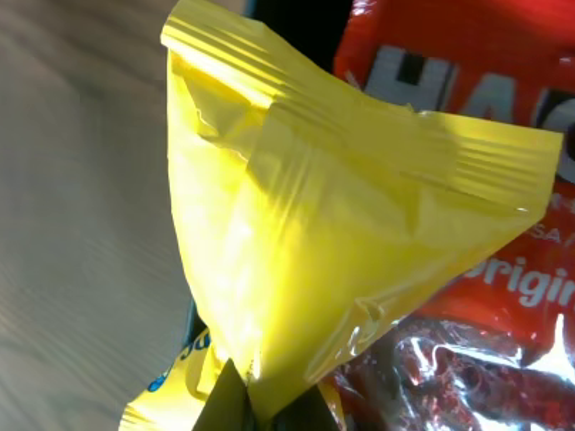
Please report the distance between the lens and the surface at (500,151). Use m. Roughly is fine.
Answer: The surface at (500,151) sits about 0.09 metres away.
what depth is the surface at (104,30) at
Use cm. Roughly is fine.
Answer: About 21 centimetres from the camera.
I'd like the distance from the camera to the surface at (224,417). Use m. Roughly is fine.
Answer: Somewhere near 0.07 metres.
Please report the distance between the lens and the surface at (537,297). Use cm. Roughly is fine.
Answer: The surface at (537,297) sits about 10 centimetres away.
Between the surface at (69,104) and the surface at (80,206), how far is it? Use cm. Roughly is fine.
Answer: About 5 centimetres apart.
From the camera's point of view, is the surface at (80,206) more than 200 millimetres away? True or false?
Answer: true
